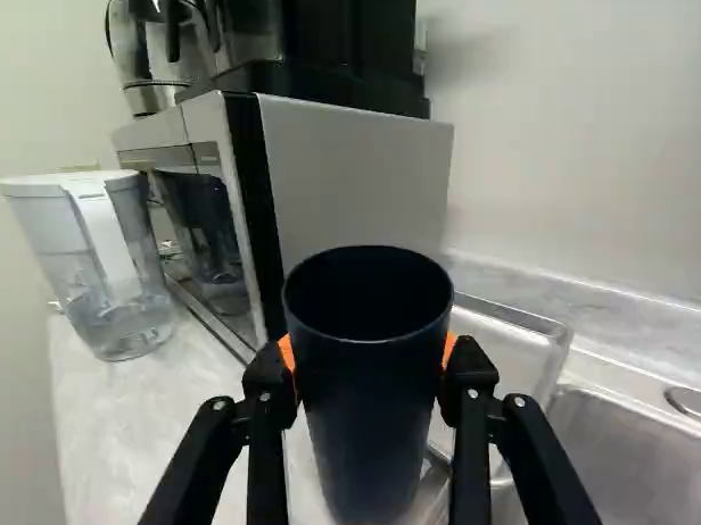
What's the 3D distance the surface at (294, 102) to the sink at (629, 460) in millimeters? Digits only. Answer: 543
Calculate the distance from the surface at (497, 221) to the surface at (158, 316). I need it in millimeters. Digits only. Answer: 588
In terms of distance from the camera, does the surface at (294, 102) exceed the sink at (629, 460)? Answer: no
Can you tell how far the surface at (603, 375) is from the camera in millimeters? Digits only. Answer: 327
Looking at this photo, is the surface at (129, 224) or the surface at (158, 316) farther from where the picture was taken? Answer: surface at (158, 316)
